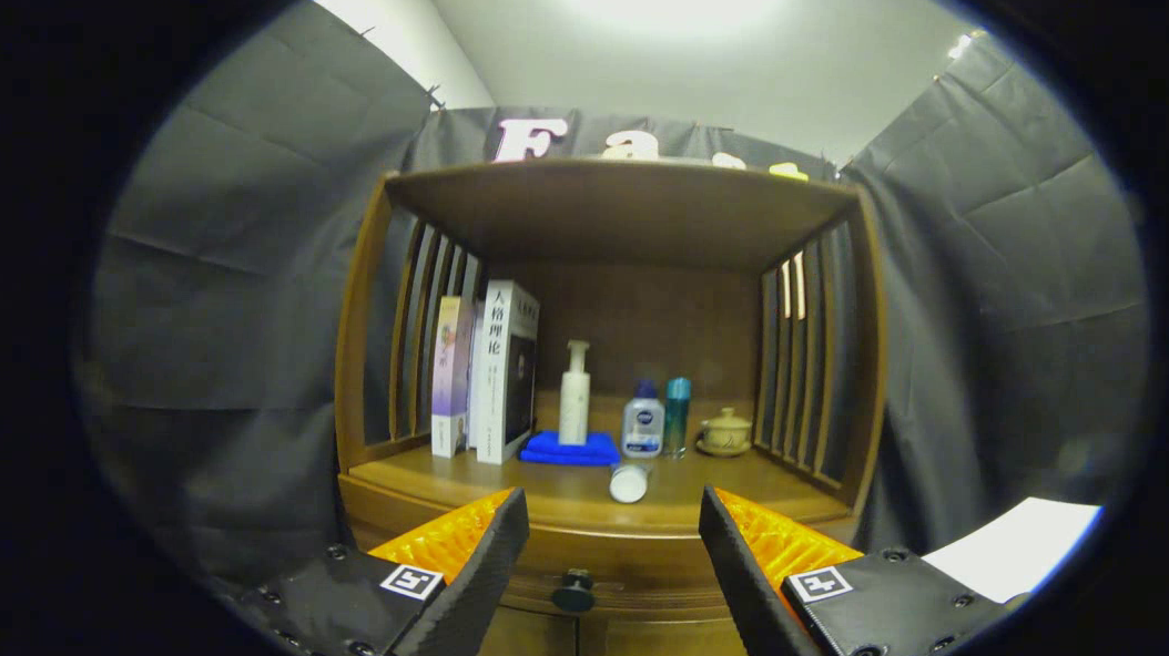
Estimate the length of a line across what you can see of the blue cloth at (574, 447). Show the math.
True size ≈ 12.5 cm
Opposite edges: (525, 446), (616, 449)
Size in pixels = √((616 - 525)² + (449 - 446)²) = 91 px
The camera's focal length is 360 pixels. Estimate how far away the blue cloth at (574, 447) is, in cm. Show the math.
Distance from the camera = focal length × true size / size in pixels = 360 × 12.5 / 91 = 49.5 cm
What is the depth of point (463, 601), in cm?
6.1
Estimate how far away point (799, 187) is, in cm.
31.5
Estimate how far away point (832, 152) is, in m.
1.523
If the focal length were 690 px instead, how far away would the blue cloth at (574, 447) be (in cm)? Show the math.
Distance from the camera = focal length × true size / size in pixels = 690 × 12.5 / 91 = 94.8 cm
